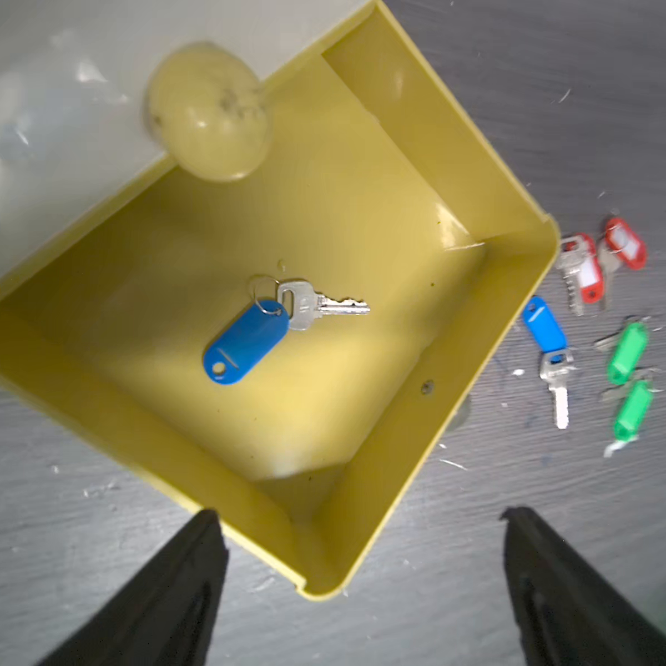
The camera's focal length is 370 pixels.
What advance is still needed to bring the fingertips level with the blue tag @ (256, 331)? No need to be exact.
0.11 m
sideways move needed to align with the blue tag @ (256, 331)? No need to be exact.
Left 0.05 m
